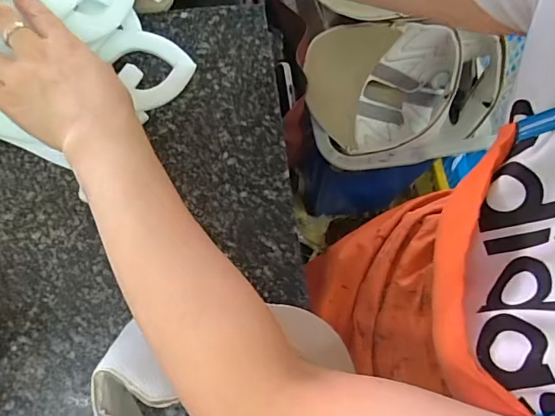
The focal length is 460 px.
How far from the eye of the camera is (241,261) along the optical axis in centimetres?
41.0

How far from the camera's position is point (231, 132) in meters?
0.443

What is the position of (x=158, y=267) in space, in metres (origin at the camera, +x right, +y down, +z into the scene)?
(-0.066, 0.033, 0.256)

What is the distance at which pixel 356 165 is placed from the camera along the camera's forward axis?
1.996 ft

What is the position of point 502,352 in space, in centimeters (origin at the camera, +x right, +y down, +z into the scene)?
(12.0, 7.7, 24.7)

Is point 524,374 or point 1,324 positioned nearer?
point 524,374

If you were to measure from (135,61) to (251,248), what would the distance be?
224 millimetres

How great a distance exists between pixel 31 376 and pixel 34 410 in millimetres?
26

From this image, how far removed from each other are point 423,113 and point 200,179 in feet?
1.240

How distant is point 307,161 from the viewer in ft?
3.546

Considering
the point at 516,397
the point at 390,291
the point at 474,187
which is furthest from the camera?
the point at 390,291

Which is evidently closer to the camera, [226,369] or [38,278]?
[226,369]

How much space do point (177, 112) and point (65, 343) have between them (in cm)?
22.9

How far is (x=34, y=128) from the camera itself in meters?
0.329

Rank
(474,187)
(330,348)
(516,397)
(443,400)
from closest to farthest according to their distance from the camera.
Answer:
(443,400) < (516,397) < (474,187) < (330,348)

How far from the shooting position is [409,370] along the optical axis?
1.391 feet

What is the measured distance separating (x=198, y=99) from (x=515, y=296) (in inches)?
12.73

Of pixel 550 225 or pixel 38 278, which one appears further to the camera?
pixel 38 278

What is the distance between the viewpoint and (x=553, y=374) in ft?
0.722

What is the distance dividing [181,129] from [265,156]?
8.4 cm

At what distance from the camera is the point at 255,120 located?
446 millimetres

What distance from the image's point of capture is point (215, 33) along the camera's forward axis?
476 millimetres

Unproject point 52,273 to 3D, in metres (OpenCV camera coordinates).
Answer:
(-0.196, 0.057, 0.403)
